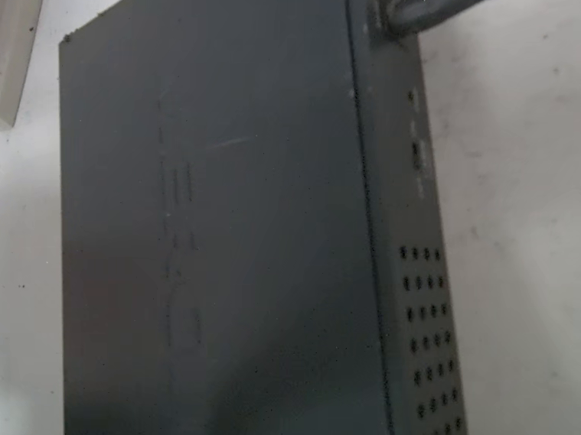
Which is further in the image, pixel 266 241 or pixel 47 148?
pixel 47 148

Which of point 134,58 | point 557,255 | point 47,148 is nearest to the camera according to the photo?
point 557,255

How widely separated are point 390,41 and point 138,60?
6.5cm

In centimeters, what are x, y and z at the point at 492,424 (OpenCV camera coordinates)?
(3.9, 3.7, 9.6)

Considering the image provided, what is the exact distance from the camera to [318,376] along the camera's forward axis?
0.295 feet

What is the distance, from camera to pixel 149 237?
122 mm

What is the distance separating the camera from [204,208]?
0.365 ft

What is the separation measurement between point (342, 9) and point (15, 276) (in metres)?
0.183

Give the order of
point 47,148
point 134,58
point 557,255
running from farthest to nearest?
point 47,148
point 134,58
point 557,255

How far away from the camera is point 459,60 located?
0.347 ft

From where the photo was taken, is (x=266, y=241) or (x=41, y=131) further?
(x=41, y=131)

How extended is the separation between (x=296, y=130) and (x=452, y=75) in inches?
1.44

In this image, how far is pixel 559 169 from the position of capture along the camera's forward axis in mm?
92

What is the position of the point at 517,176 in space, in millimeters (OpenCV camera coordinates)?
(44, -7, 96)

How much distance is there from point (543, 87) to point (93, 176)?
0.110 m

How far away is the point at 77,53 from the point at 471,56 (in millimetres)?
106

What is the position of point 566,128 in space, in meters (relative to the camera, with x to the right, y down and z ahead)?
(0.051, -0.015, 0.092)

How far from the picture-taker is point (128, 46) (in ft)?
0.438

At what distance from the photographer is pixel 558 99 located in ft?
0.305

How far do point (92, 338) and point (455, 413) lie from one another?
0.294 feet

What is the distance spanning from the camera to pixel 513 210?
9.6 centimetres

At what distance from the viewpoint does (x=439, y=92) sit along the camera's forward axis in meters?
0.108
